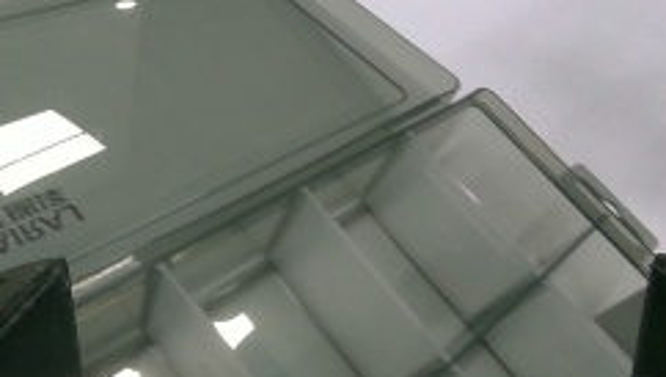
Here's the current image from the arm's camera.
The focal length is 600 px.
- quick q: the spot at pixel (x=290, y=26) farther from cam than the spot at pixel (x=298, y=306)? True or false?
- True.
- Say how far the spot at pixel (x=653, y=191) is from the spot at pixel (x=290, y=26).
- Looks like 19.4 cm.
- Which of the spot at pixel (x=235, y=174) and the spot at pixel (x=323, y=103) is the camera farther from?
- The spot at pixel (x=323, y=103), it's more distant.
